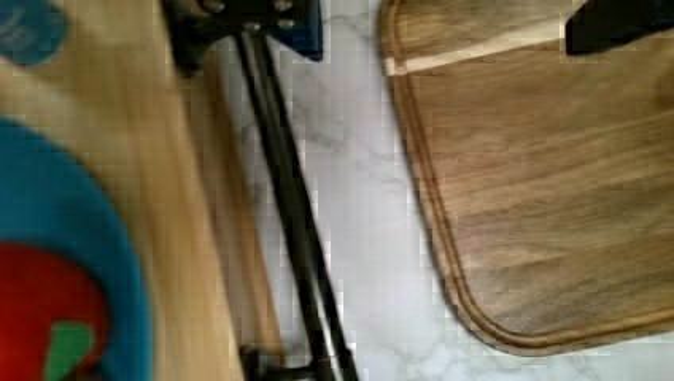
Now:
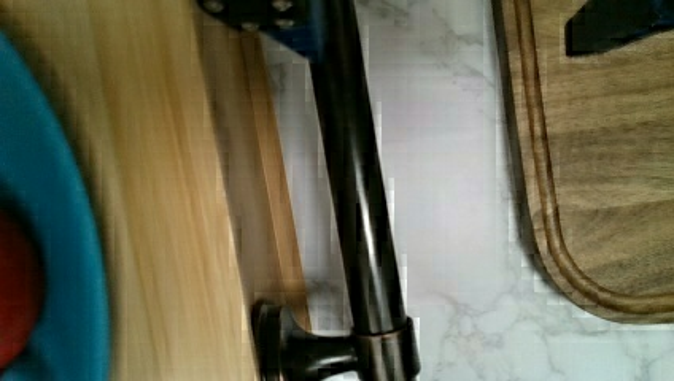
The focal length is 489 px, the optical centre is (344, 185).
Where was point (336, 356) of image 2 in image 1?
[300, 378]
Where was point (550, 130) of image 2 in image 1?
[449, 216]
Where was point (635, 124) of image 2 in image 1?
[508, 207]
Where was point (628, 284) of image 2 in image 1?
[525, 326]
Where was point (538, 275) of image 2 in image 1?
[461, 326]
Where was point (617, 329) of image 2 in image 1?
[528, 366]
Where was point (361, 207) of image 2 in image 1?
[309, 272]
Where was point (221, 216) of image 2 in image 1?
[216, 276]
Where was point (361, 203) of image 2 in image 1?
[309, 269]
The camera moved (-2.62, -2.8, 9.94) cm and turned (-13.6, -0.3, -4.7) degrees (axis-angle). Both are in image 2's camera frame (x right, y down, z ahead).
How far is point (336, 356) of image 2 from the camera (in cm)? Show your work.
In image 1: (300, 378)
Lens distortion: small
With the camera's turn undone = (300, 378) rotated by (13.6, 0.3, 4.7) degrees = (295, 249)
Disparity in y = 249 - 356 = -107 px
Pixels from centre = 249 - 185 = 64 px
Depth = (focal length * move down - pixels from centre * move ahead) / disparity = (489 * (-2.8) - 64 * 9.94) / (-107) = (-1369.2 - 636.16) / (-107) = -2005.36 / (-107) = 18.7 cm
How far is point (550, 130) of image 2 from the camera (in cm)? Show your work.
In image 1: (449, 216)
Lens distortion: small
With the camera's turn undone = (449, 216) rotated by (13.6, 0.3, 4.7) degrees = (455, 108)
Disparity in x = 455 - 550 = -95 px
Pixels from centre = 455 - 344 = 111 px
Depth = (focal length * move right - pixels from centre * move ahead) / disparity = (489 * (-2.62) - 111 * 9.94) / (-95) = (-1281.18 - 1103.34) / (-95) = -2384.52 / (-95) = 25.1 cm
